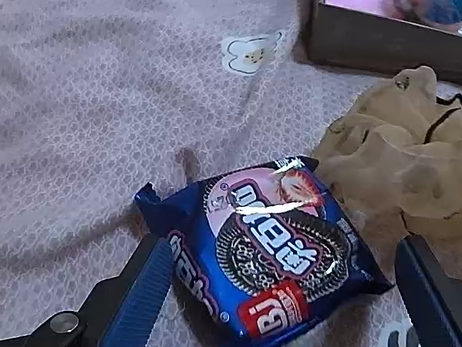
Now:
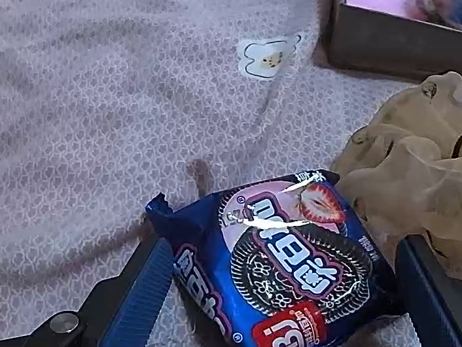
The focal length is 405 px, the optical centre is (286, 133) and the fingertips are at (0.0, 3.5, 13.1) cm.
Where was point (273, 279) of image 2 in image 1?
[256, 261]
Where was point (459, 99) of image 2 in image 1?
[430, 92]
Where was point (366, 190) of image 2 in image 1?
[343, 176]
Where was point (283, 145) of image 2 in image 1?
[264, 135]
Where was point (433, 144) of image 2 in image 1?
[406, 132]
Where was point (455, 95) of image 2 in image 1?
[427, 87]
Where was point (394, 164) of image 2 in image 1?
[369, 151]
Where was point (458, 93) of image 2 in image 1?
[430, 86]
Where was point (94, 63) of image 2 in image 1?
[86, 60]
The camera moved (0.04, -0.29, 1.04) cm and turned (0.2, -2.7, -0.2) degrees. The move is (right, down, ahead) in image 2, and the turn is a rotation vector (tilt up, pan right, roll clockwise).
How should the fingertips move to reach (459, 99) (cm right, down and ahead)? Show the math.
Same point in image 1: (430, 92)
Lens distortion: too large to triangulate
Depth ~ 13.4 cm
Right of the camera ~ 6.1 cm
Down from the camera ~ -1.2 cm
Offset = (right, down, depth) - fingertips = (6.1, -1.2, 13.4) - (0.0, 3.5, 13.1) = (6.1, -4.7, 0.3) cm
Is that point where the fingertips would close? no
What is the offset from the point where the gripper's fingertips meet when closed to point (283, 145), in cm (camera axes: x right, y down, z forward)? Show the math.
Same point in image 1: (264, 135)
Lens distortion: small
Without the rotation = (264, 135) rotated by (-0.2, 2.7, 0.2) degrees = (283, 136)
Disparity in y = 136 - 145 = -9 px, too small to triangulate
Depth ~ 16.1 cm
Right of the camera = (x - centre x) * depth / focal length = (283 - 286) * 16.1 / 405 = -0.1 cm
Down from the camera = (y - centre y) * depth / focal length = (145 - 133) * 16.1 / 405 = 0.5 cm
Offset = (right, down, depth) - fingertips = (-0.1, 0.5, 16.1) - (0.0, 3.5, 13.1) = (-0.1, -3.0, 3.0) cm
Is that point where the fingertips would close? no
